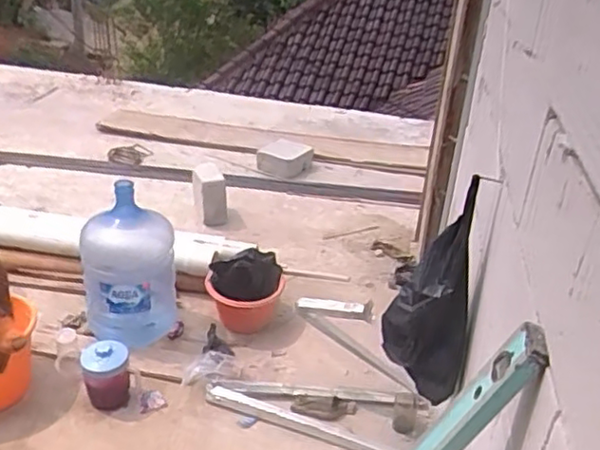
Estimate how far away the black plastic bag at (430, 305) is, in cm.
125.3
